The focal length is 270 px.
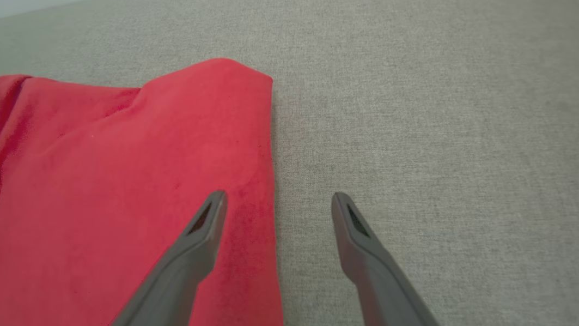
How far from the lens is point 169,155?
0.152m

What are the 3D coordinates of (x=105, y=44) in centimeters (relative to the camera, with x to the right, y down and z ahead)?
(-18.0, -11.6, 26.3)

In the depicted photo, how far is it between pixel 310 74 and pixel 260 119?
6.7 cm

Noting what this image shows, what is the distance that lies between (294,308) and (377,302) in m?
0.086

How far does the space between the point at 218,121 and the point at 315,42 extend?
11.7 cm

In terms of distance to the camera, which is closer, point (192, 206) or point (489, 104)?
point (192, 206)

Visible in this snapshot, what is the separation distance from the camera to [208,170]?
0.145 metres

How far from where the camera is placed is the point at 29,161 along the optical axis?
0.536ft

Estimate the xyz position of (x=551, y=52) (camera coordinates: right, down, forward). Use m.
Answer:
(0.195, -0.082, 0.200)

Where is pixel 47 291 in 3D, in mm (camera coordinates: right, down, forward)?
(-132, 69, 133)

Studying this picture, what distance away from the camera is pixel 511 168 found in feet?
0.519

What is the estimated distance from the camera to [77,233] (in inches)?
5.66

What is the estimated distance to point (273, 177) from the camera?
15.6 cm

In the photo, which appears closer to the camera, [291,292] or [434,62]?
[291,292]

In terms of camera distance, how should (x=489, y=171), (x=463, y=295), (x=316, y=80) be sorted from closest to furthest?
(x=463, y=295) → (x=489, y=171) → (x=316, y=80)

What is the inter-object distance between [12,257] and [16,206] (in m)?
0.031

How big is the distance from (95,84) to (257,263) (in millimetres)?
222

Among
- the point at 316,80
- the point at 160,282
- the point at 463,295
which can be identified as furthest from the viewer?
the point at 316,80

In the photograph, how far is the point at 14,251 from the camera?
143mm

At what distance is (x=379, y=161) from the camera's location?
6.55 inches

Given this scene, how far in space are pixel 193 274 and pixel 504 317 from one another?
5.84 inches

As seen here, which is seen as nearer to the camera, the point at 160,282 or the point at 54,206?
the point at 160,282

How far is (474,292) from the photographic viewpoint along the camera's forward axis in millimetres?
130
